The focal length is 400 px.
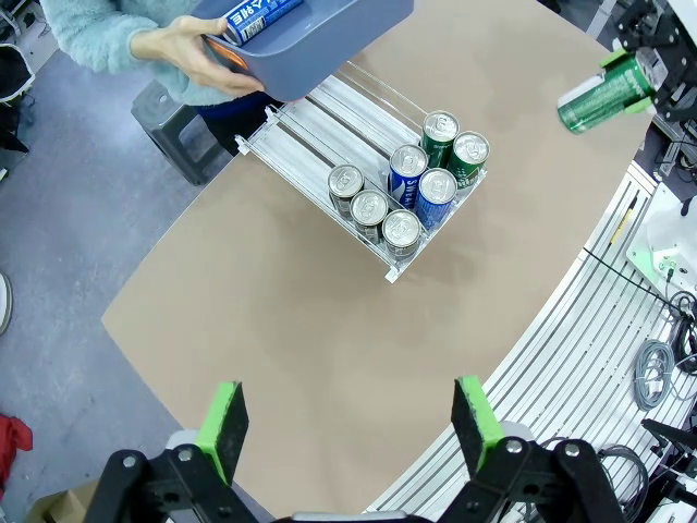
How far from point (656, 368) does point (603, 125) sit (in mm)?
543

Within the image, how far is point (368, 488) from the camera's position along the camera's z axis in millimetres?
571

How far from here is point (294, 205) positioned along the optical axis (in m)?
0.669

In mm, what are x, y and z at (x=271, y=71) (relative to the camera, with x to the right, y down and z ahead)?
(-90, -223, 409)

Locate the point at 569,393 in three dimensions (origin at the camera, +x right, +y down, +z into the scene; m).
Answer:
(0.448, 0.264, 0.686)

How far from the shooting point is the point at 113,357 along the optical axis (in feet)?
4.997

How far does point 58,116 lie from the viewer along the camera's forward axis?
1.874 m

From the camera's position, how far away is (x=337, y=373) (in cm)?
61.1

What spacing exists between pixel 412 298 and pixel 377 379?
5.59 inches

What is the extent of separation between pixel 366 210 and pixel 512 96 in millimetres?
417

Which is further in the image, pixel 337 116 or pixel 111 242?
pixel 111 242

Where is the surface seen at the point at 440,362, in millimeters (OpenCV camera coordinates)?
(144, 155, 600)

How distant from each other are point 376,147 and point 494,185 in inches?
8.66

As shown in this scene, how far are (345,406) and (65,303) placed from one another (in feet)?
5.670

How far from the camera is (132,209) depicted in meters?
1.675

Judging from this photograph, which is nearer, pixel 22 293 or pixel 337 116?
pixel 337 116

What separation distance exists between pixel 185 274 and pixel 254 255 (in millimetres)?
136

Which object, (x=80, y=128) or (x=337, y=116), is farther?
(x=80, y=128)

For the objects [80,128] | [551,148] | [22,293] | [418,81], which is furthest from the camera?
[80,128]

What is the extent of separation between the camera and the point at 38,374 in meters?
1.527

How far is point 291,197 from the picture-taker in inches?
26.47

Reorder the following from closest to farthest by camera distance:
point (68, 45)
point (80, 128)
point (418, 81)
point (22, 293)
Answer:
point (68, 45) → point (418, 81) → point (22, 293) → point (80, 128)

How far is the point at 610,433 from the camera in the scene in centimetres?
65.8
